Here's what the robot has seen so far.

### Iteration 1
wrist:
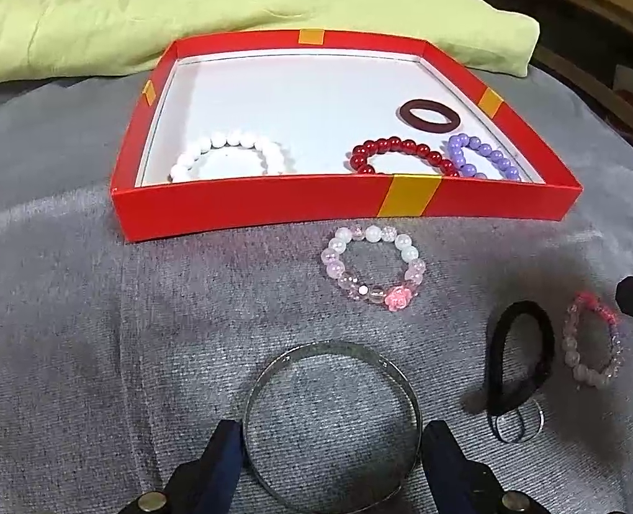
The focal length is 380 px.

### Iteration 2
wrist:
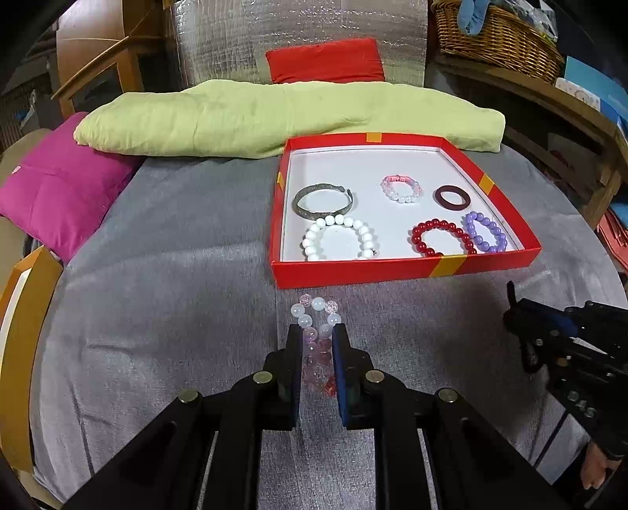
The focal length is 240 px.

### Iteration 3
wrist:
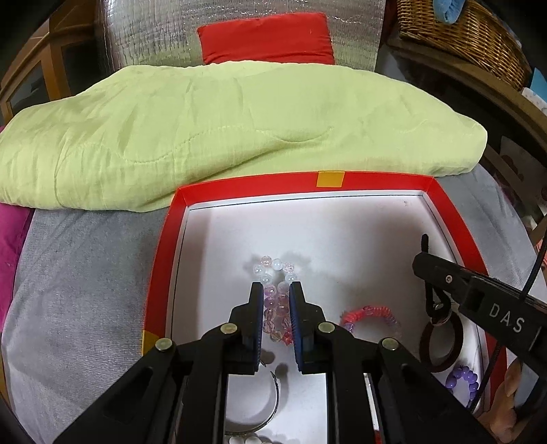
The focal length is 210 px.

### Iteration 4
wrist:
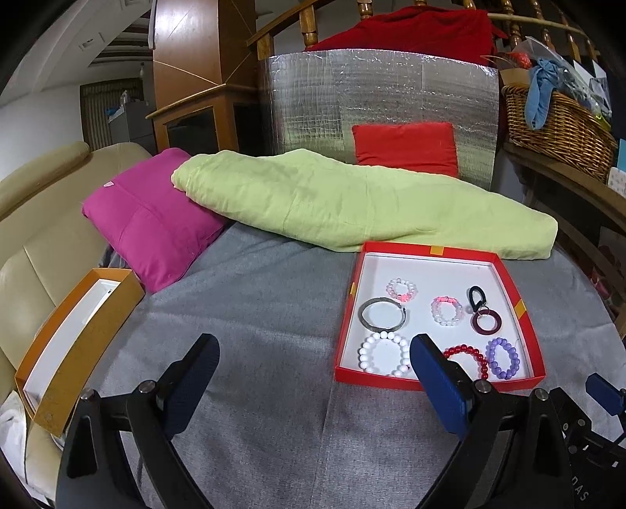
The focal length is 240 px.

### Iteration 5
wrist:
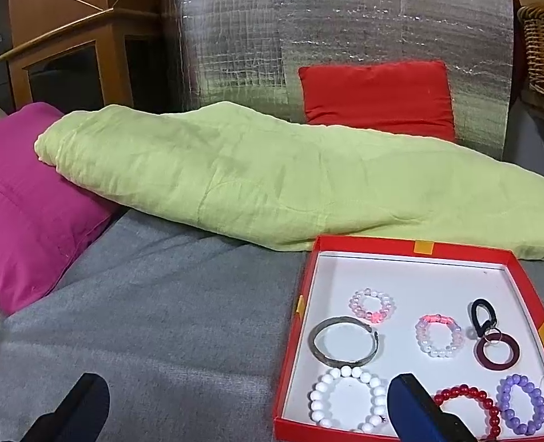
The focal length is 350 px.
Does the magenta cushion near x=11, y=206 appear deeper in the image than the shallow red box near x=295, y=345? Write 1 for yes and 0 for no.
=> 1
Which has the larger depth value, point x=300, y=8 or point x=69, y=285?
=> I'd go with point x=300, y=8.
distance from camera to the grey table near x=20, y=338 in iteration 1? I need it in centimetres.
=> 12.6 cm.
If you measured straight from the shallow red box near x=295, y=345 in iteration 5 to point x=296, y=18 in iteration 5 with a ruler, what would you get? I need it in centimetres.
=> roughly 88.1 cm
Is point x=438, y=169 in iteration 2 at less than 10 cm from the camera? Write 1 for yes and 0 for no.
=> 0
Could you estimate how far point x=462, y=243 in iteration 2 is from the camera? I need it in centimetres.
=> 20.0 cm from the camera.
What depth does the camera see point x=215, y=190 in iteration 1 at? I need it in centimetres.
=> It's about 15.6 cm away.
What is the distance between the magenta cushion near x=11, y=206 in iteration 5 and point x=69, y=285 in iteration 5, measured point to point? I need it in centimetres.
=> Just about 15.6 cm.
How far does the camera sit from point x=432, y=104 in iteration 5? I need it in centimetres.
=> Point x=432, y=104 in iteration 5 sits about 81.5 cm away.
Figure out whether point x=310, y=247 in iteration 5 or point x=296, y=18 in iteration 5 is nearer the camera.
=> Point x=310, y=247 in iteration 5, by the look of it.
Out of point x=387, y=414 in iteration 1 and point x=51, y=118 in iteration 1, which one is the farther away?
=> Point x=51, y=118 in iteration 1 is the more distant one.
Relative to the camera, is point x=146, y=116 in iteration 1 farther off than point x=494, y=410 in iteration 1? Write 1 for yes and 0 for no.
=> 1
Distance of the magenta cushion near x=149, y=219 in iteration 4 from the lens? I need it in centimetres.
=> I'd estimate 41.4 cm.
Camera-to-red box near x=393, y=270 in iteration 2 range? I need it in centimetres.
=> Approximately 17.0 cm.
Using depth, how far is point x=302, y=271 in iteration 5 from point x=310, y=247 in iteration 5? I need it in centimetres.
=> 4.6 cm
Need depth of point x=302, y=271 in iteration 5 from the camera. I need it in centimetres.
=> 41.6 cm.
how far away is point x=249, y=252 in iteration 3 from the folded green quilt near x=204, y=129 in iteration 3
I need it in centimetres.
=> About 11.7 cm apart.
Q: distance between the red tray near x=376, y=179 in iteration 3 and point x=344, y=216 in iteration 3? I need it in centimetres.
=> About 5.1 cm apart.
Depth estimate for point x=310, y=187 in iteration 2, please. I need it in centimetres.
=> Approximately 26.2 cm.
